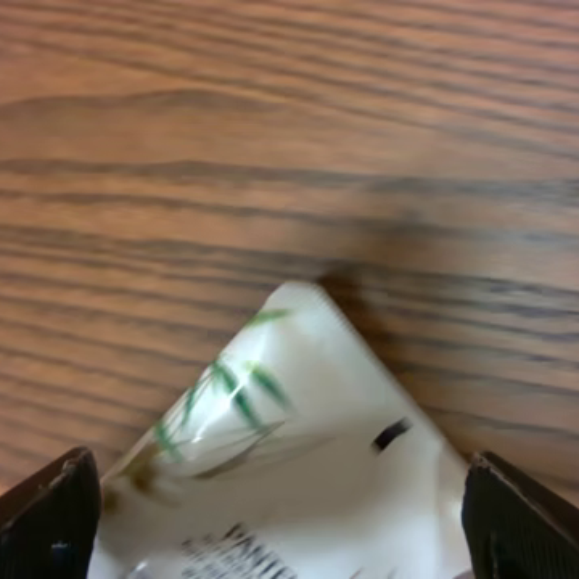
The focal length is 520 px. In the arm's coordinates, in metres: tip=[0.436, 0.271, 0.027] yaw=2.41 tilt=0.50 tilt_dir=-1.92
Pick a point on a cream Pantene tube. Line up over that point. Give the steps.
Cream Pantene tube: pixel (290, 481)
Going straight down, the gripper lands at: (285, 467)
Offset right in the image ≈ 0.001 m
Offset up in the image ≈ -0.004 m
Image right, in the arm's axes = (cos(yaw), sin(yaw)) = (cos(2.41), sin(2.41)) = (-0.744, 0.668)
Image up, in the arm's axes = (-sin(yaw), cos(yaw)) = (-0.668, -0.744)
Move = offset right * image right + offset up * image up = 0.001 * (-0.744, 0.668) + (-0.004) * (-0.668, -0.744) = (0.002, 0.004) m
Goal = tip + move = (0.436, 0.271) + (0.002, 0.004) = (0.438, 0.275) m
Distance to move = sqrt(0.002^2 + 0.004^2) = 0.004 m
Lined up before moving (within 0.02 m)? 0.004 < 0.02, so yes
